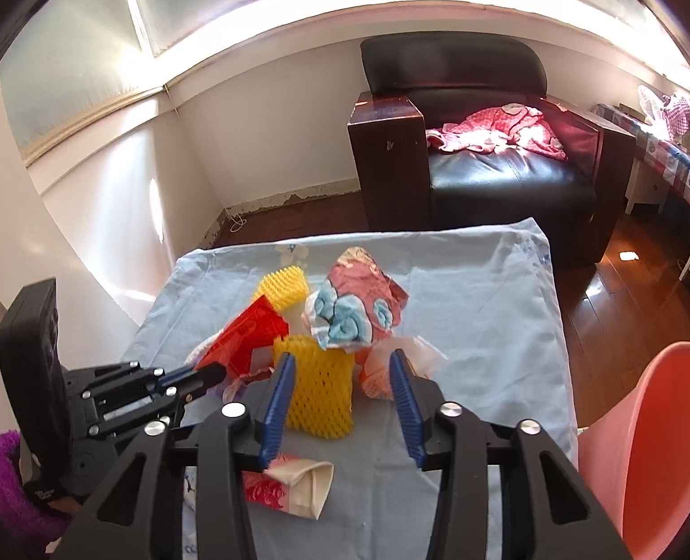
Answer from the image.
(1) When you look at this picture and think about how far things are from the camera, which would you say is nearer, the spot at (x=157, y=391) or the spot at (x=324, y=207)?
Solution: The spot at (x=157, y=391)
(2) Quick one: the spot at (x=404, y=80) nearer the lens than the spot at (x=316, y=172)?
Solution: Yes
(3) From this vantage point, how far off is the spot at (x=247, y=193)? Roughly is fine.
Solution: 1522 millimetres
(4) Estimate the distance between the camera and the spot at (x=348, y=391). Roughly is fine.
Solution: 178 millimetres
(5) Can you tell how far the spot at (x=375, y=186) is from the camera? Roughly is fine.
Solution: 676 millimetres
